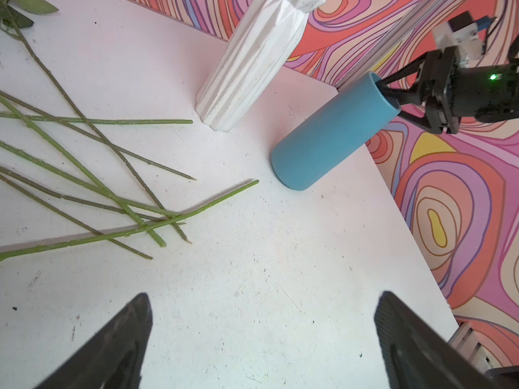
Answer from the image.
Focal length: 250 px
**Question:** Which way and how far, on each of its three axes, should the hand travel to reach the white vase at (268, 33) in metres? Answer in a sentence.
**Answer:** Using the gripper's own axes, the move from the fingertips to the white vase at (268, 33) is 0.006 m to the right, 0.082 m up and 0.289 m forward.

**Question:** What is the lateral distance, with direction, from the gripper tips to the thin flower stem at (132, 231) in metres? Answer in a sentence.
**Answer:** To line the gripper up with the thin flower stem at (132, 231), it needs to move 0.140 m to the left.

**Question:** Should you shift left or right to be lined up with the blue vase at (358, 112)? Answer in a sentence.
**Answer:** Measured against the claw, the blue vase at (358, 112) lies right.

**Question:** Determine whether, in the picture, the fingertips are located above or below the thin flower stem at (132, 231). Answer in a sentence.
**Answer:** In the picture, the fingertips are below the thin flower stem at (132, 231).

